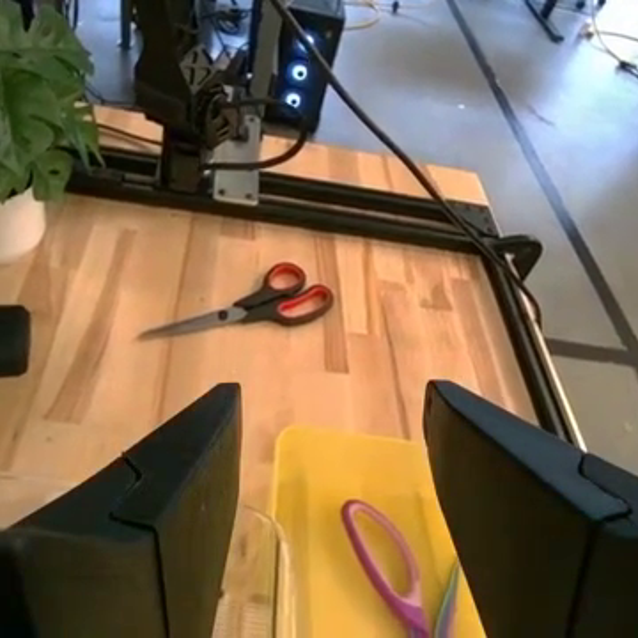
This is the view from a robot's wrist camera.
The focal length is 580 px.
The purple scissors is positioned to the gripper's right.
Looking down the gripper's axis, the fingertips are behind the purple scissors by 20.8 cm.
